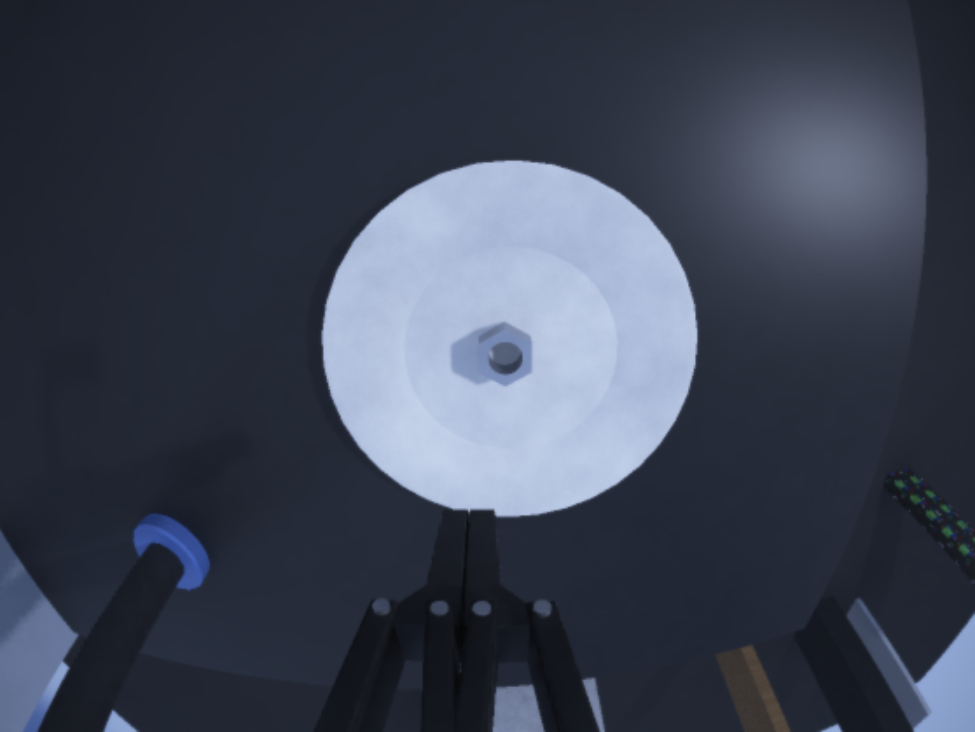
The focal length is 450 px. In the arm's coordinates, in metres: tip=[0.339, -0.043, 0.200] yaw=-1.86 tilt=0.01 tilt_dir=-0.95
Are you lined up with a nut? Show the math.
Nut: at (509, 369)
Going straight down, the gripper lands at: (480, 365)
Error right in the picture ≈ 0.018 m
Error up in the picture ≈ 0.001 m
Picture right, in the arm's axes = (cos(yaw), sin(yaw)) = (cos(-1.86), sin(-1.86)) = (-0.285, -0.958)
Picture up, in the arm's axes = (-sin(yaw), cos(yaw)) = (0.958, -0.285)
Move = error right · picture right + error up · picture up = 0.018 · (-0.285, -0.958) + 0.001 · (0.958, -0.285) = (-0.004, -0.018) m
New position = tip + move = (0.339, -0.043) + (-0.004, -0.018) = (0.335, -0.061) m
Length of the move = √((-0.004)² + (-0.018)²) = 0.018 m
Lined up (within 0.02 m)? 0.018 < 0.02, so yes
